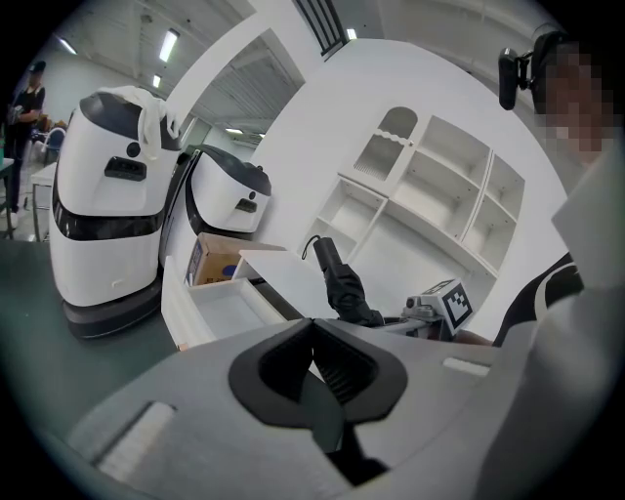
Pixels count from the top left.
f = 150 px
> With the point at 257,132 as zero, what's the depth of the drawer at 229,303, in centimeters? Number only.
-339.4
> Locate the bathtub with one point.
Not in the image.
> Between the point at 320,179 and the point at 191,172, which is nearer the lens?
point at 191,172
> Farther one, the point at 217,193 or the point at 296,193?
point at 296,193
